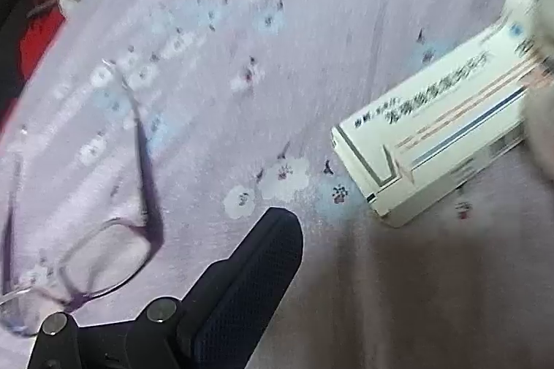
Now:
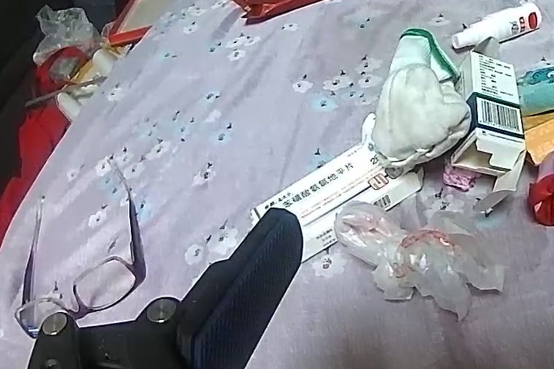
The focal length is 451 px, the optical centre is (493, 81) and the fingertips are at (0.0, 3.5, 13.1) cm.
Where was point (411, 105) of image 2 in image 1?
out of view
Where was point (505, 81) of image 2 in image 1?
out of view
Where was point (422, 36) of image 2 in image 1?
out of view
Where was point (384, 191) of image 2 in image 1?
[548, 95]
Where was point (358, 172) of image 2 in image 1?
[501, 67]
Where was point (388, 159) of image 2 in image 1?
out of view
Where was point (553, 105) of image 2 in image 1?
out of view
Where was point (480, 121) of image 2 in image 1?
out of view
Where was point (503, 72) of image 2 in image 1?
out of view
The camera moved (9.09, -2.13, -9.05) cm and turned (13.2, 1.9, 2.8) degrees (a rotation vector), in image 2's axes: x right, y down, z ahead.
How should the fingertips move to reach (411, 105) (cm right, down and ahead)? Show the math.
Match in image 1: out of view, so can't triangulate
Estimated depth ~ 25.9 cm
Right of the camera = (x - centre x) * depth / focal length = (411 - 493) * 25.9 / 451 = -4.7 cm
Down from the camera = (y - centre y) * depth / focal length = (105 - 81) * 25.9 / 451 = 1.4 cm
From the fingertips = (right, down, depth) - fingertips = (-4.7, 1.4, 25.9) - (0.0, 3.5, 13.1) = (-4.7, -2.1, 12.8) cm
Between the fingers? no
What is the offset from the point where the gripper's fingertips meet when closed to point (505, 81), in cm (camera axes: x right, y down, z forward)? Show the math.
Match in image 1: out of view, so can't triangulate
Estimated depth ~ 31.3 cm
Right of the camera = (x - centre x) * depth / focal length = (505 - 493) * 31.3 / 451 = 0.8 cm
Down from the camera = (y - centre y) * depth / focal length = (81 - 81) * 31.3 / 451 = 0.0 cm
From the fingertips = (right, down, depth) - fingertips = (0.8, 0.0, 31.3) - (0.0, 3.5, 13.1) = (0.8, -3.5, 18.2) cm
Between the fingers? no
